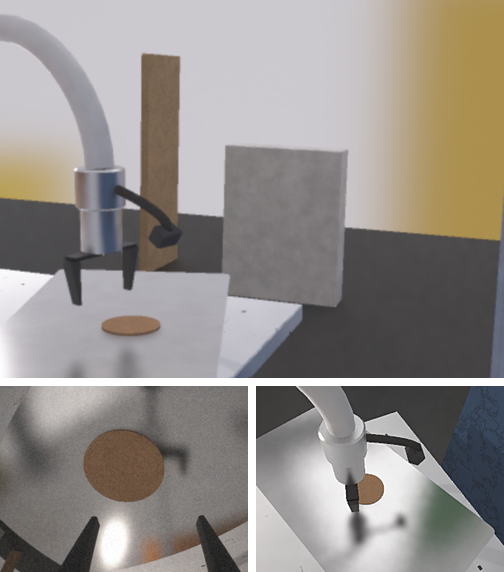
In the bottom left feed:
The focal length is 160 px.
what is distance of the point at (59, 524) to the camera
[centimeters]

It's roughly 24.6 centimeters from the lens.

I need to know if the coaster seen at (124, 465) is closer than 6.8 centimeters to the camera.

No.

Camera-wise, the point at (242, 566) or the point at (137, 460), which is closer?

The point at (137, 460).

